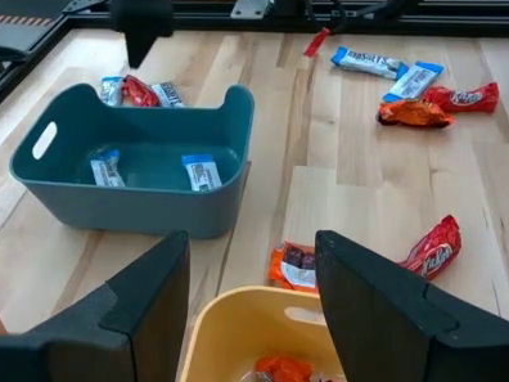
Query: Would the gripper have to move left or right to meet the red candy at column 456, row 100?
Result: right
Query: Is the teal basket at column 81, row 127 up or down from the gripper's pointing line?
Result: down
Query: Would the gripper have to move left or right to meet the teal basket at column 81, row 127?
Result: left
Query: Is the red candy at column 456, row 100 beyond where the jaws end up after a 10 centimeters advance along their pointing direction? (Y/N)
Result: Y
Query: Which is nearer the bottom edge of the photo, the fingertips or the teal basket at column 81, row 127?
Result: the fingertips
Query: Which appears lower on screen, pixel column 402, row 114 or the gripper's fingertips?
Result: the gripper's fingertips
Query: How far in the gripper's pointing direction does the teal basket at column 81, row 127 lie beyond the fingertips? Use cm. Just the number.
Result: 33.5
